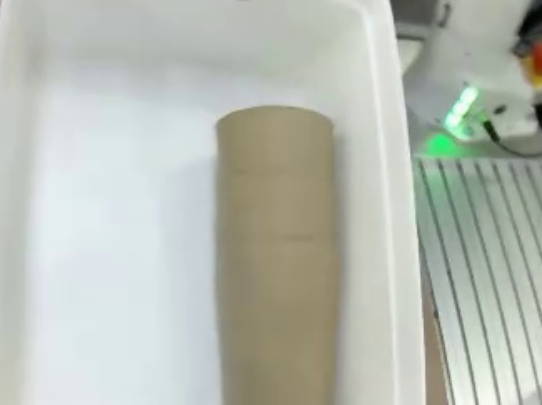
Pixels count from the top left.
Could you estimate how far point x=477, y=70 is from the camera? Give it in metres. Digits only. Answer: 0.789
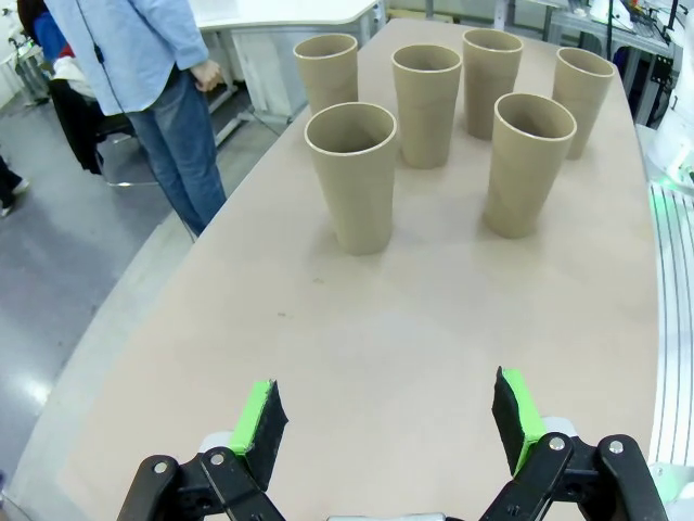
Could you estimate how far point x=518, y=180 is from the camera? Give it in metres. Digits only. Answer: 0.379
